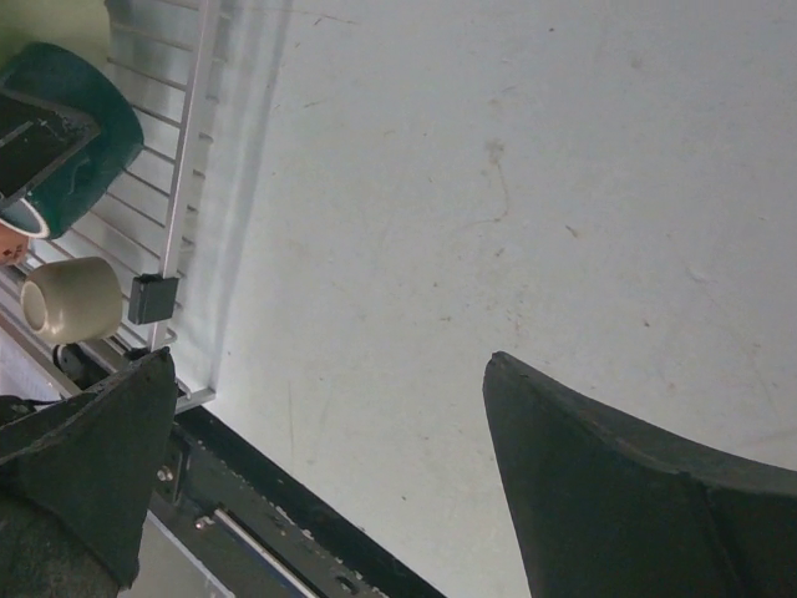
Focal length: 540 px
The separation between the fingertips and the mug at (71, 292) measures 306 millimeters.
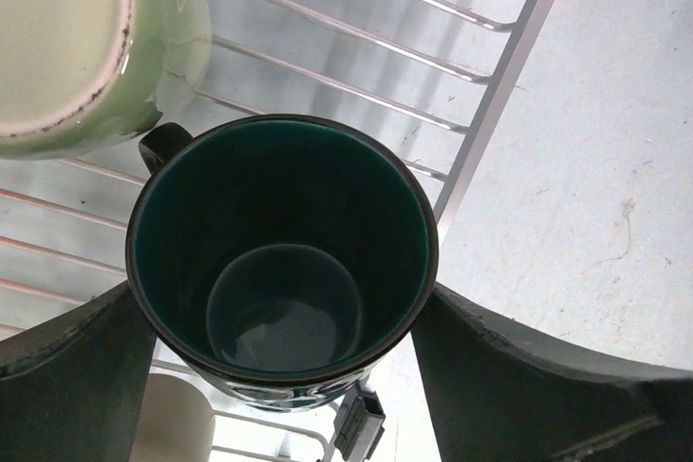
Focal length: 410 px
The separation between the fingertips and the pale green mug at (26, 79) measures 97 millimeters.
